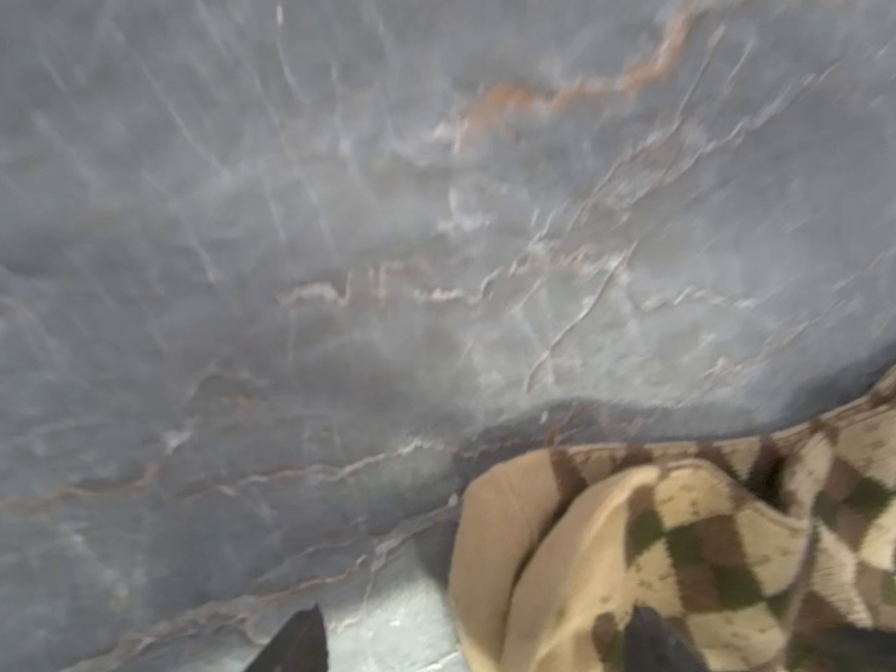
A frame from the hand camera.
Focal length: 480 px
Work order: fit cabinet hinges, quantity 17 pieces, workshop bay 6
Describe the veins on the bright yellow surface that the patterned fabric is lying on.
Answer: The surface is grey rather than bright yellow, and it has thin whitish and rusty-orange veins.
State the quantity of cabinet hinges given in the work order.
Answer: The work order calls for 17 pieces.
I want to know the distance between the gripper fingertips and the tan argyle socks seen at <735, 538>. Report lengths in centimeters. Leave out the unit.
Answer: 9
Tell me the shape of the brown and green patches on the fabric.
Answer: The patches are roughly diamond-shaped.
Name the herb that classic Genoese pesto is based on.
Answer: Fresh basil
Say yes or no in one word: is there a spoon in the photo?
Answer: No
